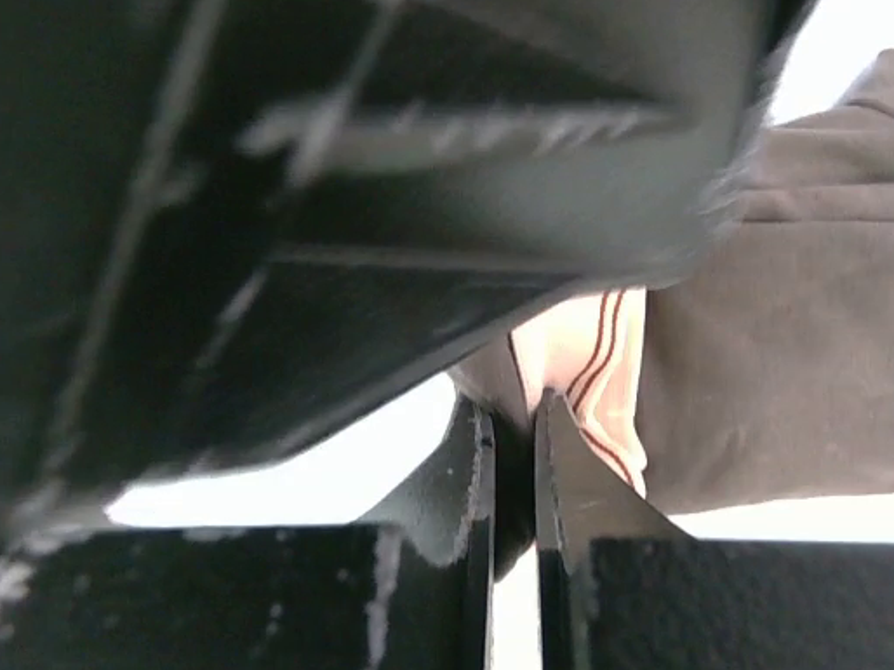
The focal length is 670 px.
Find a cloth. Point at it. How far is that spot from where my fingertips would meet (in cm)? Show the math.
Where the fingertips would meet: at (515, 398), depth ≈ 14.9 cm
Cloth: at (870, 340), depth ≈ 17.4 cm
Ahead = object depth - fingertip depth = 17.4 - 14.9 = 2.5 cm
Right of the fingertips ≈ 9.3 cm
Down from the fingertips ≈ -1.2 cm
Distance = sqrt(ahead^2 + right^2 + down^2) = sqrt(2.5^2 + 9.3^2 + (-1.2)^2) = 9.7 cm
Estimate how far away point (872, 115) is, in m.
0.18
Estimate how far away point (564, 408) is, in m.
0.12
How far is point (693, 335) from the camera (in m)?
0.17
